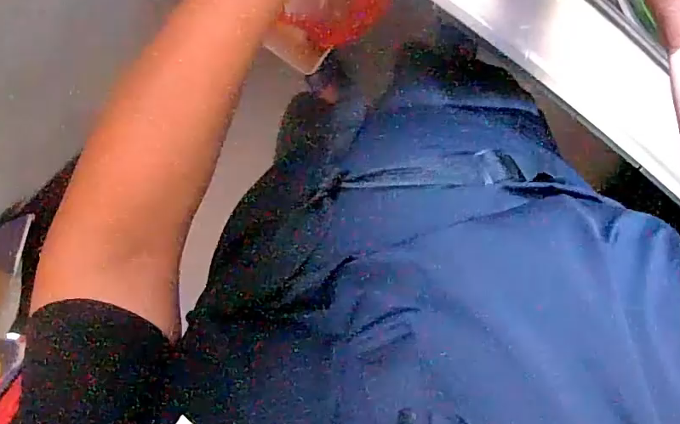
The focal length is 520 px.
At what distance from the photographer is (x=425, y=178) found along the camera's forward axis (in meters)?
0.309

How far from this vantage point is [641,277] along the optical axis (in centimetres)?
20.9

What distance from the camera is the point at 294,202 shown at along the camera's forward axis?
32.2 centimetres

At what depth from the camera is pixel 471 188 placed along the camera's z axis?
299mm

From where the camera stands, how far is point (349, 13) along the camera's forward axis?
2.099 feet

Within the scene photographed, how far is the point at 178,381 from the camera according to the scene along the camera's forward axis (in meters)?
0.234
